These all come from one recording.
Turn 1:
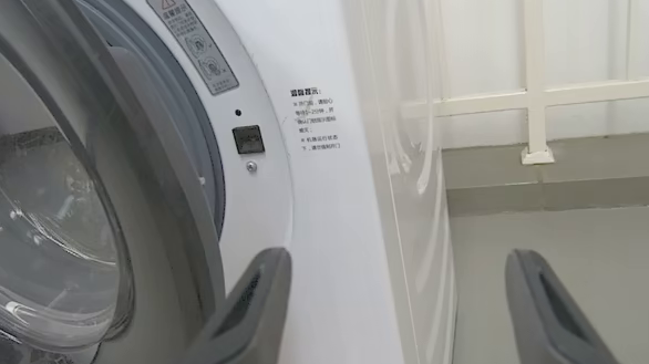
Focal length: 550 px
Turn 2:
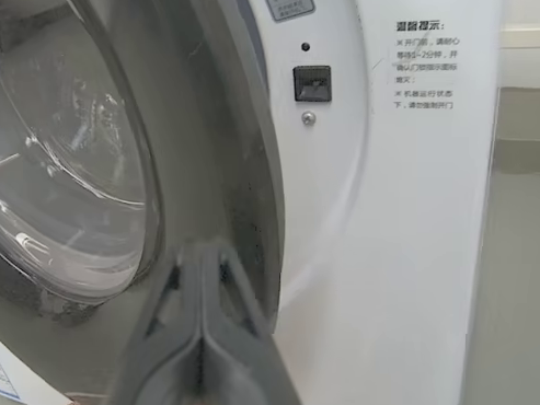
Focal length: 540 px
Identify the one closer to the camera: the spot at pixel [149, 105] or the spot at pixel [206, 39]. spot at pixel [206, 39]
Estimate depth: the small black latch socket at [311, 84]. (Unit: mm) 345
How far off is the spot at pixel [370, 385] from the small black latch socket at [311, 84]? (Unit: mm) 242
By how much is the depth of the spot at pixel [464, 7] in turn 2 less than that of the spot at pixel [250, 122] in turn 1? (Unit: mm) 166
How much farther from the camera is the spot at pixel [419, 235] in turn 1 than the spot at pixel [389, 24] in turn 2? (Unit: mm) 298
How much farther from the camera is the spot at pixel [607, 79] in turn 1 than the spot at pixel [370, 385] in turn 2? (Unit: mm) 869
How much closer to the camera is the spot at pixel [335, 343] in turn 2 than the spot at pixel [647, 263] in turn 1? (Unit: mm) 552
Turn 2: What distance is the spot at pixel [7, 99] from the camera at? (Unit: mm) 454
